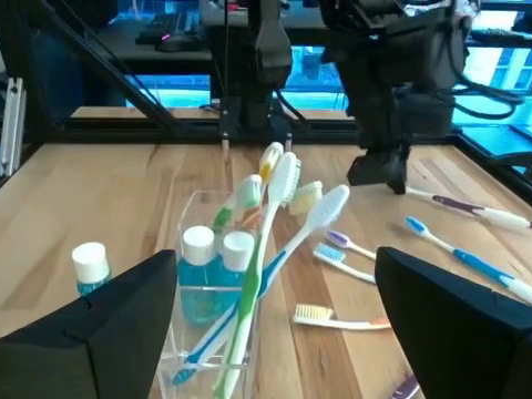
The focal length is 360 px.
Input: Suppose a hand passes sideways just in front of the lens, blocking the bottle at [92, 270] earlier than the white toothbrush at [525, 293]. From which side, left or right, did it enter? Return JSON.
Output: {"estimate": "left"}
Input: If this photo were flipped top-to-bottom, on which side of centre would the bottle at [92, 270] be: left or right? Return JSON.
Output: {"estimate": "left"}
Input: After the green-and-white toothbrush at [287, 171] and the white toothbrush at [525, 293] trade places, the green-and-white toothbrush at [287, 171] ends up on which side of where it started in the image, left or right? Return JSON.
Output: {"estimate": "right"}
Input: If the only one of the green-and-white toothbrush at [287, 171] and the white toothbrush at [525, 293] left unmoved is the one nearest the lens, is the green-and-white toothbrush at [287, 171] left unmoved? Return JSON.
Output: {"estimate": "yes"}
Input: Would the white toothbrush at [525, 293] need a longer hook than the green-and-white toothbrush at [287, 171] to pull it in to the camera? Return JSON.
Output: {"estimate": "yes"}
